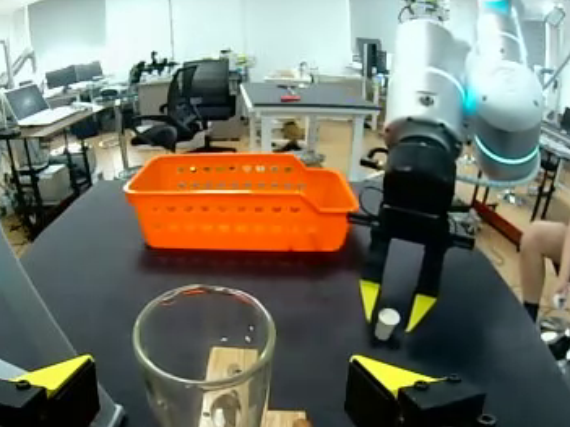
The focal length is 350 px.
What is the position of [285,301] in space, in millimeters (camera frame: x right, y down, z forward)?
(2, 94, 364)

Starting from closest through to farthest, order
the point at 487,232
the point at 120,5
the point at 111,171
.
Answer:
the point at 487,232, the point at 111,171, the point at 120,5

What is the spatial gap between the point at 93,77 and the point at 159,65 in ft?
5.25

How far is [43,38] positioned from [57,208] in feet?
14.49

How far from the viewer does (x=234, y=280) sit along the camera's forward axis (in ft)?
1.29

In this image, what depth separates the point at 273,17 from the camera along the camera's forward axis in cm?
445.6

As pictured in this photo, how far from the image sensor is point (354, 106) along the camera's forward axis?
5.620 ft

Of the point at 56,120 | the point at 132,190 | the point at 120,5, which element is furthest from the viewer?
the point at 120,5

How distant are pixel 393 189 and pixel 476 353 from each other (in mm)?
194

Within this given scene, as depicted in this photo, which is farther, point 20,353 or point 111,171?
point 111,171

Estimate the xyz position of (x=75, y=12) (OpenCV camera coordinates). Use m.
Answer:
(-3.183, -3.406, 4.138)

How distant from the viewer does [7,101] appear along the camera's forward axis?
1484 mm

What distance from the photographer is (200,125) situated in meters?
2.52

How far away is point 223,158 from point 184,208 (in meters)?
0.14

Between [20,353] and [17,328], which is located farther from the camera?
[17,328]

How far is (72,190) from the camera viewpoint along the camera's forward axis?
224.4 centimetres

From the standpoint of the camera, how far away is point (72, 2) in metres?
4.05

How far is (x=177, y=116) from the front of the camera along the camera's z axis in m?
2.18

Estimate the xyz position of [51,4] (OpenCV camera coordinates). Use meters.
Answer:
(-3.645, -3.664, 3.979)

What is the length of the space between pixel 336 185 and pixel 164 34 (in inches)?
203.19

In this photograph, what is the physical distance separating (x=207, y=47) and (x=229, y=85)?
1925mm

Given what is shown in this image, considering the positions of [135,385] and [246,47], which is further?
[246,47]

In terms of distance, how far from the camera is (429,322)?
1.123 ft
